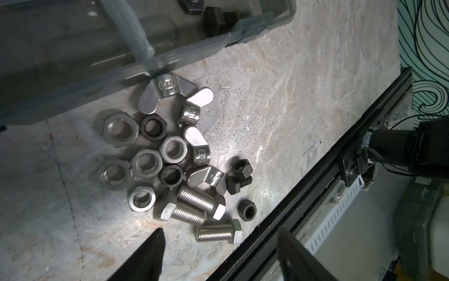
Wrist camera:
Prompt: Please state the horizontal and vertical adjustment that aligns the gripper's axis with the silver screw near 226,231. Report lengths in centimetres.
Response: Go 1 cm to the right and 7 cm down.

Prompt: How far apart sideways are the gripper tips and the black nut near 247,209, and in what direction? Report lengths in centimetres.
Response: Should be 3 cm to the right.

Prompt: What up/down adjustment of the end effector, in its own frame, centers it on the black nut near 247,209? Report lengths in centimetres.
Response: The gripper's vertical error to the black nut near 247,209, expressed in its own frame, is 7 cm down.

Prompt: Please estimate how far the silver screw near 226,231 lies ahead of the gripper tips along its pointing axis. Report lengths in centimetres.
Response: Looks like 5 cm.

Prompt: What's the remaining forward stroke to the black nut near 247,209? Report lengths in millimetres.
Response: 83 mm or so.

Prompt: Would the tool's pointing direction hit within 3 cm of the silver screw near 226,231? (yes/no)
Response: No

